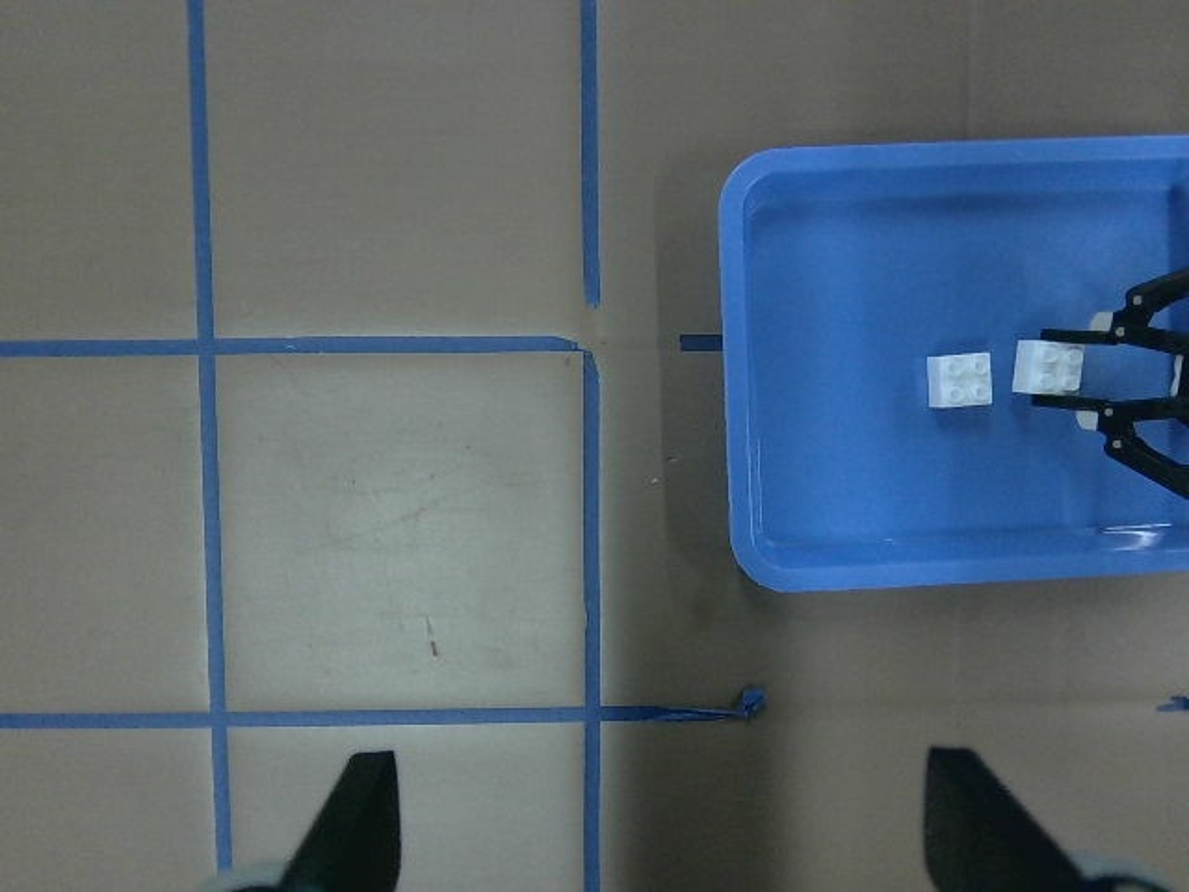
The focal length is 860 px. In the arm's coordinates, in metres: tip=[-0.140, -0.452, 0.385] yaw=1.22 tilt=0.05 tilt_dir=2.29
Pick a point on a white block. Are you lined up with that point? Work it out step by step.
White block: pixel (959, 380)
Going straight down, the gripper lands at: (605, 500)
Gap right in the picture ≈ 0.218 m
Gap up in the picture ≈ 0.073 m
Picture right, in the arm's axes = (cos(yaw), sin(yaw)) = (cos(1.22), sin(1.22)) = (0.344, 0.939)
Picture up, in the arm's axes = (-sin(yaw), cos(yaw)) = (-0.939, 0.344)
Move = gap right · picture right + gap up · picture up = 0.218 · (0.344, 0.939) + 0.073 · (-0.939, 0.344) = (0.006, 0.230) m
Goal = tip + move = (-0.140, -0.452) + (0.006, 0.230) = (-0.134, -0.222) m
Distance to move = √(0.006² + 0.230²) = 0.230 m
Lined up (within 0.02 m)? 0.230 ≥ 0.02, so no
